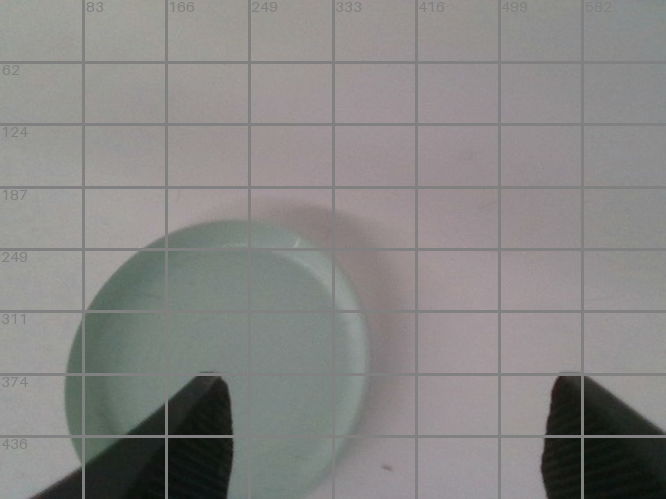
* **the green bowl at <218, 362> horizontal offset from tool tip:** left: 97 millimeters
